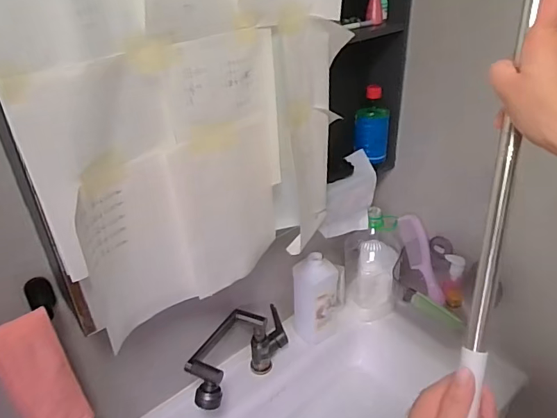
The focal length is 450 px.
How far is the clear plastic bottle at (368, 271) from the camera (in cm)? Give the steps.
Edge pixels: (371, 207), (371, 321)
Physical size ≈ 27.6 cm
Apparent size = 321 - 207 = 114 px
Depth = focal length · physical size / apparent size = 450 · 27.6 / 114 = 108.9 cm
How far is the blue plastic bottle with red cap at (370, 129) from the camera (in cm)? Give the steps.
Edge pixels: (376, 84), (372, 164)
Physical size ≈ 17.1 cm
Apparent size = √((376 - 372)² + (164 - 84)²) = 80 px
Depth = focal length · physical size / apparent size = 450 · 17.1 / 80 = 96.2 cm
